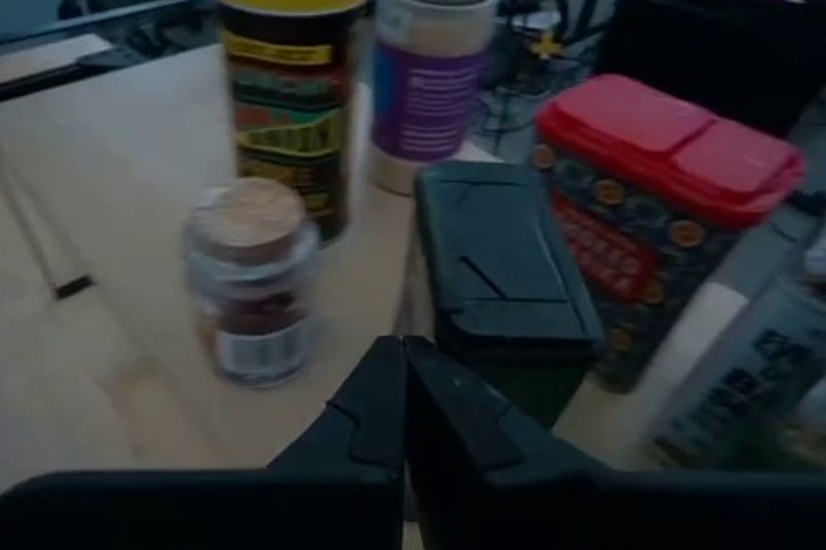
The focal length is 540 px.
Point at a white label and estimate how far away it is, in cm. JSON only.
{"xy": [255, 354], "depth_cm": 16.2}
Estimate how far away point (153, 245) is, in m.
0.22
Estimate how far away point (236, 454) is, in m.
0.16
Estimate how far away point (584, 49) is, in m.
2.41
